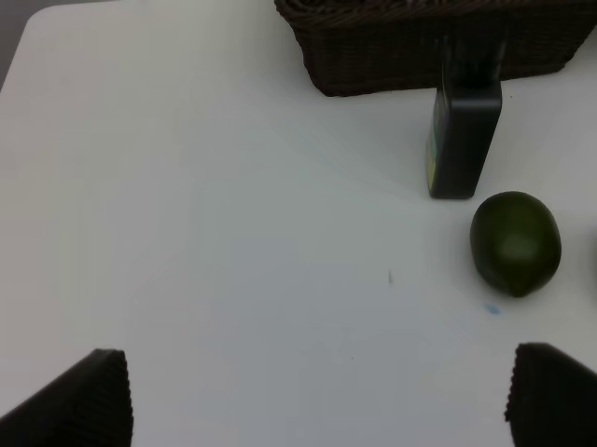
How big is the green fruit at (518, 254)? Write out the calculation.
Physical span ≈ 7.3 cm
Edges: (503, 193), (528, 294)
Span in the image = √((528 - 503)² + (294 - 193)²) = 104 px
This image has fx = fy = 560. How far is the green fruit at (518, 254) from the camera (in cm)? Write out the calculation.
Distance from the camera = focal length · physical span / span in the image = 560 · 7.3 / 104 = 39.3 cm
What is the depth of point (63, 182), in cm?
47.0
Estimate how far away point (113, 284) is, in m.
0.41
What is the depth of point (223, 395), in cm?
36.4
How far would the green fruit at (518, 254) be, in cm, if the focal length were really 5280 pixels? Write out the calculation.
Distance from the camera = focal length · physical span / span in the image = 5280 · 7.3 / 104 = 370.6 cm
